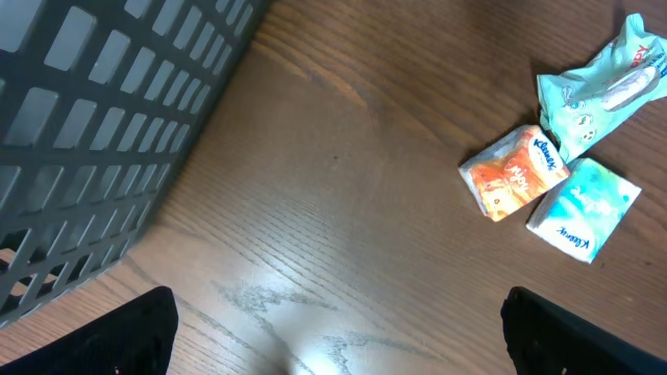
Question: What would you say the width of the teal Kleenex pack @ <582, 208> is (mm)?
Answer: 54 millimeters

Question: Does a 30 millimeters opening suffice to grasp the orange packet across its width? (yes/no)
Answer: no

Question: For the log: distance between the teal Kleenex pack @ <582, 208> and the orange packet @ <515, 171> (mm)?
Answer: 63 millimeters

